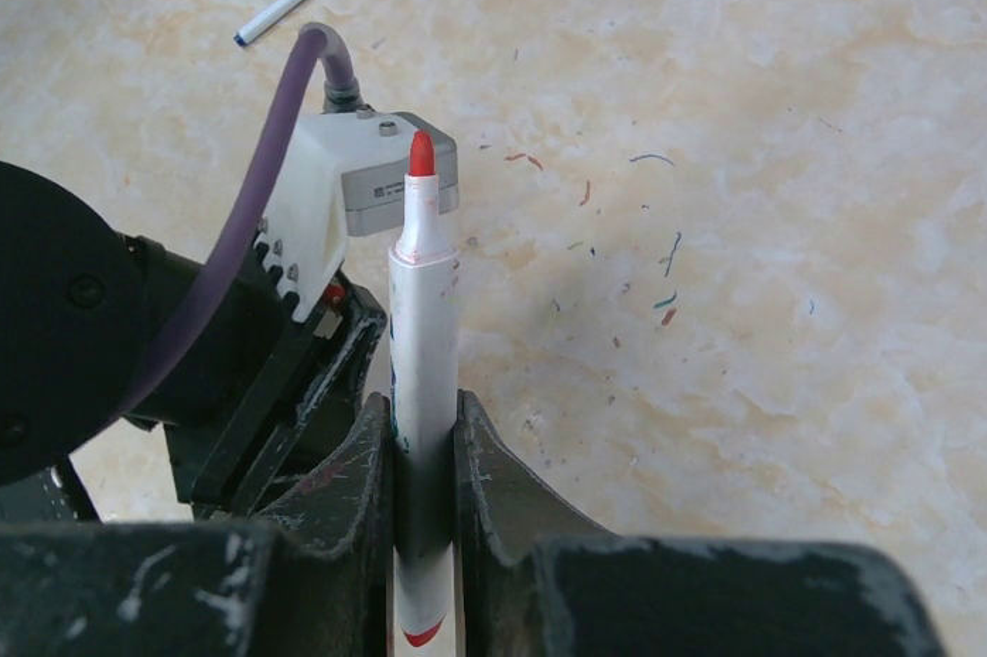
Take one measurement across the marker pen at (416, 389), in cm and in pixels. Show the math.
Actual size ≈ 1.1 cm
Edge pixels: (393, 389), (456, 389)
Apparent size = 456 - 393 = 63 px
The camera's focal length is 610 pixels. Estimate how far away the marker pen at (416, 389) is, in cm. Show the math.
Depth = focal length * actual size / apparent size = 610 * 1.1 / 63 = 10.7 cm
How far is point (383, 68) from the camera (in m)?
0.380
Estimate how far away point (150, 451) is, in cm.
35.2
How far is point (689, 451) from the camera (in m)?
0.278
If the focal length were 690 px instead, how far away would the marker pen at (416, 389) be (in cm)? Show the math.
Depth = focal length * actual size / apparent size = 690 * 1.1 / 63 = 12.0 cm
